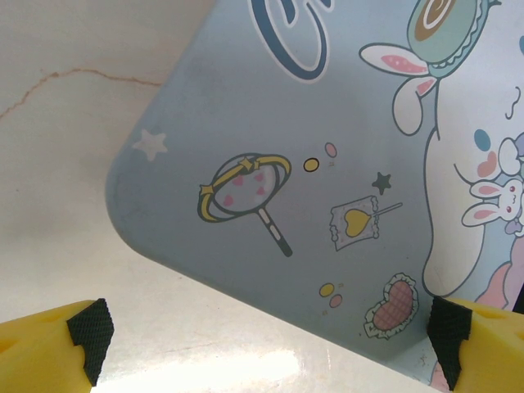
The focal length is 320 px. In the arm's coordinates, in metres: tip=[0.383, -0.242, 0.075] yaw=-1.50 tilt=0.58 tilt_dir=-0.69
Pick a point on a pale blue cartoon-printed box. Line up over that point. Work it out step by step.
Pale blue cartoon-printed box: at (321, 165)
Spot straight below the gripper: (267, 315)
Gap right in the picture ≈ 0.016 m
Gap up in the picture ≈ 0.044 m
Picture right, in the arm's axes = (cos(yaw), sin(yaw)) = (cos(-1.50), sin(-1.50)) = (0.071, -0.997)
Picture up, in the arm's axes = (-sin(yaw), cos(yaw)) = (0.997, 0.071)
Move = gap right × picture right + gap up × picture up = 0.016 × (0.071, -0.997) + 0.044 × (0.997, 0.071) = (0.045, -0.013) m
Target = tip + move = (0.383, -0.242) + (0.045, -0.013) = (0.428, -0.255) m
Length of the move = √(0.045² + (-0.013)²) = 0.047 m
Lined up to begin with (within 0.02 m)? 0.047 ≥ 0.02, so no
